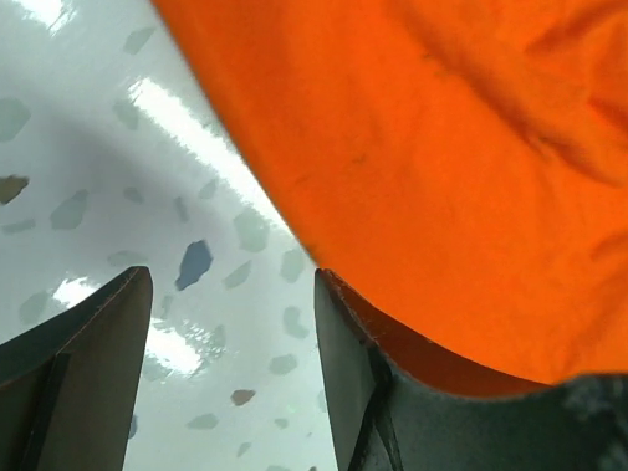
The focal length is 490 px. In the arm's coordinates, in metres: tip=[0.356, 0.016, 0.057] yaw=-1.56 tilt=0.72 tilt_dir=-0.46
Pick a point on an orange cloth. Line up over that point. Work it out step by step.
Orange cloth: pixel (419, 64)
Where the gripper would land: (190, 234)
Error right in the picture ≈ 0.105 m
Error up in the picture ≈ 0.069 m
Picture right, in the arm's axes = (cos(yaw), sin(yaw)) = (cos(-1.56), sin(-1.56)) = (0.011, -1.000)
Picture up, in the arm's axes = (-sin(yaw), cos(yaw)) = (1.000, 0.011)
Move = error right × picture right + error up × picture up = 0.105 × (0.011, -1.000) + 0.069 × (1.000, 0.011) = (0.070, -0.104) m
New position = tip + move = (0.356, 0.016) + (0.070, -0.104) = (0.426, -0.088) m
Distance to move = √(0.070² + (-0.104)²) = 0.125 m
Lined up before moving (within 0.02 m)? 0.125 ≥ 0.02, so no
